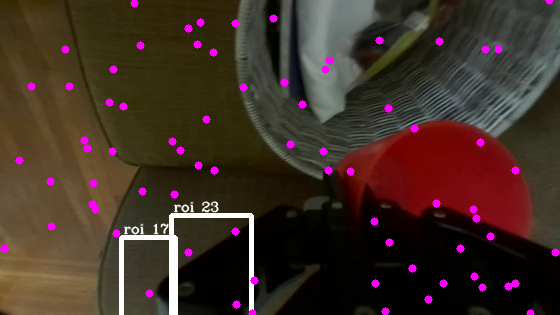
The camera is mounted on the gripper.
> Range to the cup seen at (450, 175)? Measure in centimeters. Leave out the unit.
18.7
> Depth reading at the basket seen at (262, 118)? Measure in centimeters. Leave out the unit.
31.5
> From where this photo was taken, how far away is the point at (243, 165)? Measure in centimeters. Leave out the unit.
69.9
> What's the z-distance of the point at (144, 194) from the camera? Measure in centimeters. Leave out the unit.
65.5
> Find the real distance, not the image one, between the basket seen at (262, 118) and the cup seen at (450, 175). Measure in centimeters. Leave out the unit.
18.0
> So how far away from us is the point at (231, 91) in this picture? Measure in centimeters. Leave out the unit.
58.7
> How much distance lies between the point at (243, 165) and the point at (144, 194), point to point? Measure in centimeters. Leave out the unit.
21.0
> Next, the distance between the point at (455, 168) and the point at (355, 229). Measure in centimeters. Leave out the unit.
11.0
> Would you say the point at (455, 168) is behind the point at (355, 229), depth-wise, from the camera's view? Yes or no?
Yes
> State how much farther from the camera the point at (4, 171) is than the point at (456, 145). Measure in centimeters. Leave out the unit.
122.4
